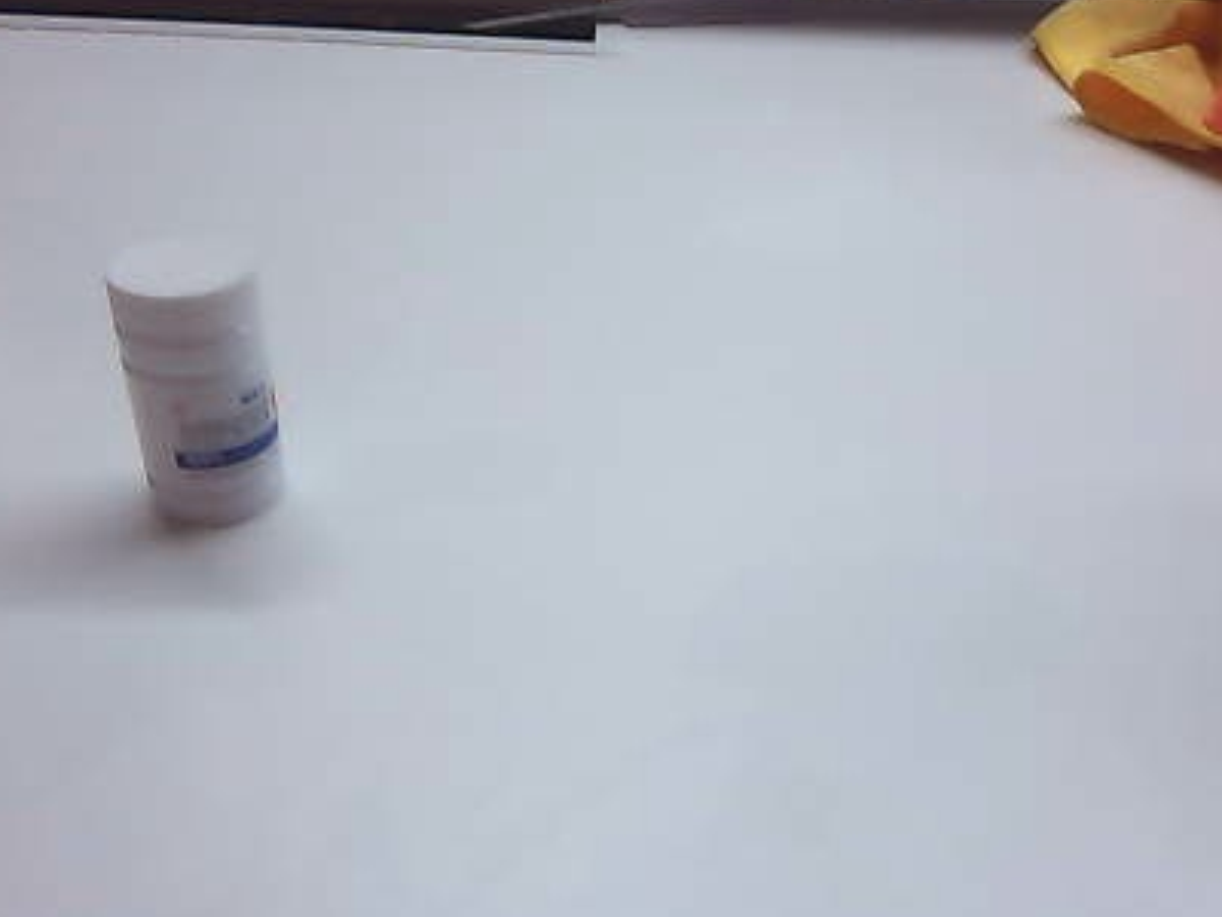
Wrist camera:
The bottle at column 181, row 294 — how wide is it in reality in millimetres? 30 mm.
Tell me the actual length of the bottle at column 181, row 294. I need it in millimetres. 68 mm.
